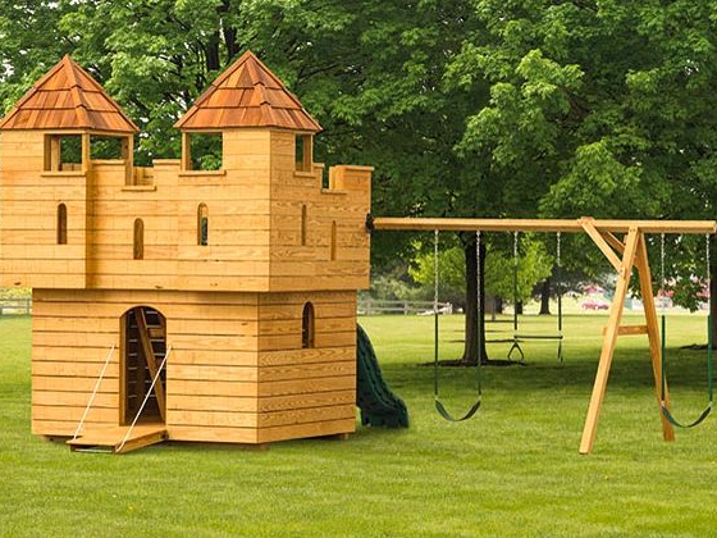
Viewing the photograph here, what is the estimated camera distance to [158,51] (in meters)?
30.4

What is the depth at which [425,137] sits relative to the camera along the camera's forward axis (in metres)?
32.9

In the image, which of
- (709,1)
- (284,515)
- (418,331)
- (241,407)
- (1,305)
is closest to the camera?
(284,515)

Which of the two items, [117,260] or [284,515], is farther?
[117,260]

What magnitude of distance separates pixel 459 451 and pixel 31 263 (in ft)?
18.9

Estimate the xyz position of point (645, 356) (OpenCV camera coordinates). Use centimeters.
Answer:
(708, 216, 4323)

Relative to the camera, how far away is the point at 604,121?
97.6 ft

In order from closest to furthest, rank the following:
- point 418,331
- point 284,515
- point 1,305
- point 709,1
point 284,515 < point 709,1 < point 418,331 < point 1,305

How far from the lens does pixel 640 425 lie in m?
24.2

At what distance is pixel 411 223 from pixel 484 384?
35.1 feet

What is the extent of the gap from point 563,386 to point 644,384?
1505 millimetres

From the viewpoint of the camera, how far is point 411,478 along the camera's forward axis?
18.5 metres

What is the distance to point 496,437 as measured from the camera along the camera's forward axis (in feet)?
74.4

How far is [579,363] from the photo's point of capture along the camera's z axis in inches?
1582

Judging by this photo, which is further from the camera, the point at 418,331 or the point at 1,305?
the point at 1,305

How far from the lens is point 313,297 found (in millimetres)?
21874

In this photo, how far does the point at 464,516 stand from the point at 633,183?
13512 mm

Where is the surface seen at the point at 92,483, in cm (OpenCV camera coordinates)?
(-273, 220, 1801)

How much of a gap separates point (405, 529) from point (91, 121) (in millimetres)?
8859

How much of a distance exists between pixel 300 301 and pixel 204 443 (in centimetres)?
210

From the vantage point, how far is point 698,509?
1643 centimetres

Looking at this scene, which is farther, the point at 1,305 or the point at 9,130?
the point at 1,305

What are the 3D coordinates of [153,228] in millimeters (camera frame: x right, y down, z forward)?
(-2500, -491, 21356)
